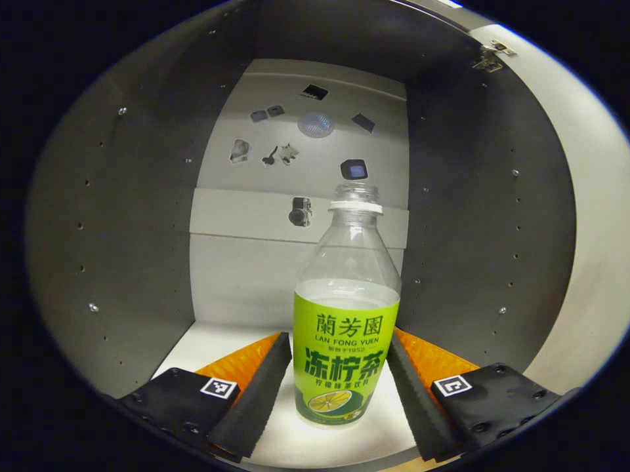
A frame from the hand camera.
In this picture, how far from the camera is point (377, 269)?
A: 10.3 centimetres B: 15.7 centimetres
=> A: 10.3 centimetres
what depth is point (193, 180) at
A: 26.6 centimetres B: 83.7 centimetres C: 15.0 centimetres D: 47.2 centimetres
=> A: 26.6 centimetres
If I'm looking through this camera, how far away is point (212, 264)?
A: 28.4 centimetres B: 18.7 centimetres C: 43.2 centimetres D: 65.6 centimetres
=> A: 28.4 centimetres
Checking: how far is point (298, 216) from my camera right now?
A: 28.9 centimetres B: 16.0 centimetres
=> A: 28.9 centimetres
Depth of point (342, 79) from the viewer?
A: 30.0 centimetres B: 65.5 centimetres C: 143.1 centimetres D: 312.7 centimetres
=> A: 30.0 centimetres
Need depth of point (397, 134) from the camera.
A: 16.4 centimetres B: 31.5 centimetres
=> B: 31.5 centimetres
